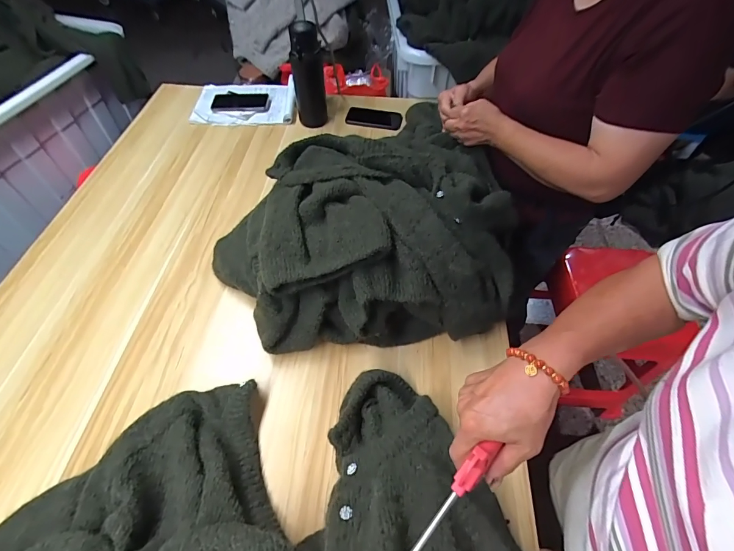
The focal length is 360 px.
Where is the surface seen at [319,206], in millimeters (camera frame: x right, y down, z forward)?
(-83, -119, 614)

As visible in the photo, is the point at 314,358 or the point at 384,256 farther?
the point at 314,358

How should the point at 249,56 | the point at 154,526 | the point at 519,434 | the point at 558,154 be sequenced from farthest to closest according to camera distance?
1. the point at 249,56
2. the point at 558,154
3. the point at 154,526
4. the point at 519,434

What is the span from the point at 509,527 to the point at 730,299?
0.411 m

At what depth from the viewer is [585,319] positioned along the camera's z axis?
0.340 m

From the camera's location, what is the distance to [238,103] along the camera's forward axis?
1.051 meters

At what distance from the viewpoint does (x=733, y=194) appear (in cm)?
157.5

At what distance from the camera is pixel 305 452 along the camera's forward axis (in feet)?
1.809

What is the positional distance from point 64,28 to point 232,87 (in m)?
0.573

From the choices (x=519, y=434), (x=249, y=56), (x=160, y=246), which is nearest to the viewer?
(x=519, y=434)

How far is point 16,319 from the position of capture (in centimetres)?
65.2

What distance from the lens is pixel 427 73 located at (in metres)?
0.991

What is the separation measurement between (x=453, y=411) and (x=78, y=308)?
0.711 meters

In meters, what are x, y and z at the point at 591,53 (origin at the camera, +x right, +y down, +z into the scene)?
(0.332, -0.327, 0.525)

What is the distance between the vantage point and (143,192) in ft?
2.800

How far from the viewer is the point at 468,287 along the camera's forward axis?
1.905ft

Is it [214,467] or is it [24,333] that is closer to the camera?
[214,467]

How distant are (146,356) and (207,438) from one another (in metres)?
0.200

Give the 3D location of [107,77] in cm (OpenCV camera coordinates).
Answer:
(-87.1, -66.4, 119.4)

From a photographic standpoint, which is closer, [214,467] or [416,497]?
[416,497]

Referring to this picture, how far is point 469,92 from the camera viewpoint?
2.337 ft

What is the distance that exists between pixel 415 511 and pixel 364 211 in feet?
1.403

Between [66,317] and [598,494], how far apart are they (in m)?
0.859
